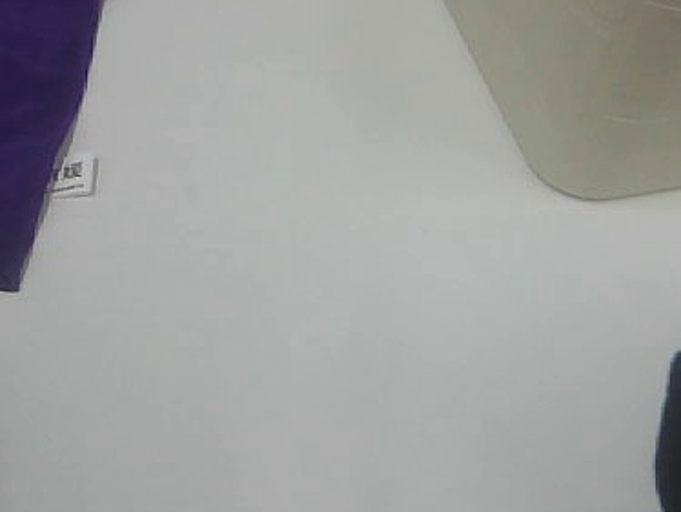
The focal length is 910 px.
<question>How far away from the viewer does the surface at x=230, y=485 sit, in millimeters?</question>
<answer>The surface at x=230, y=485 sits about 352 mm away.</answer>
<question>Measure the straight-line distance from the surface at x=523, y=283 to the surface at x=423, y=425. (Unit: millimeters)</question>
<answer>That's roughly 86 mm.</answer>
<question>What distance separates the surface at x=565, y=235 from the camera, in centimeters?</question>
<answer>Roughly 43.3 cm.</answer>
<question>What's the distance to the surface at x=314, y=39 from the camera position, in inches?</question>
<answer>About 19.7 in from the camera.</answer>
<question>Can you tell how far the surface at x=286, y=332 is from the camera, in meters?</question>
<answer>0.391 m.</answer>
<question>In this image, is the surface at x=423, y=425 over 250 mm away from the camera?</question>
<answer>yes</answer>
